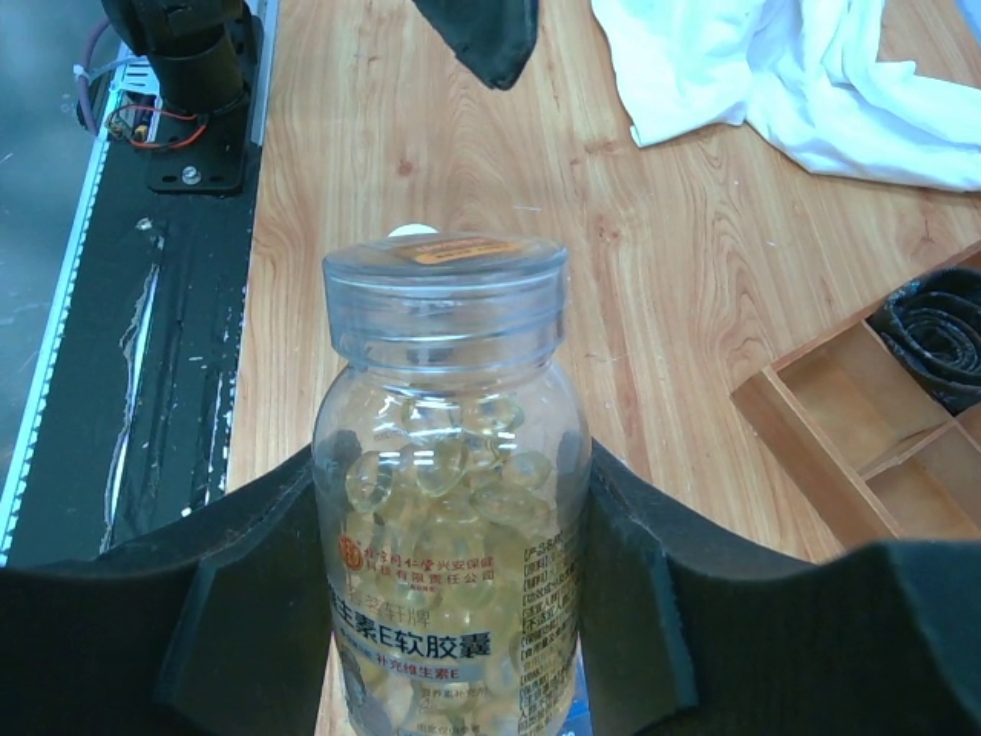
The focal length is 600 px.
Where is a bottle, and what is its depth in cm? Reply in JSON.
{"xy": [448, 614], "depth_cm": 9.3}
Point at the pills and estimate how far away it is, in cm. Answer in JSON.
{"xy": [437, 460], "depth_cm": 8.7}
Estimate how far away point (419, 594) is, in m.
0.092
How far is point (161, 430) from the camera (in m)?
0.379
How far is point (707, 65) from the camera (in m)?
0.521
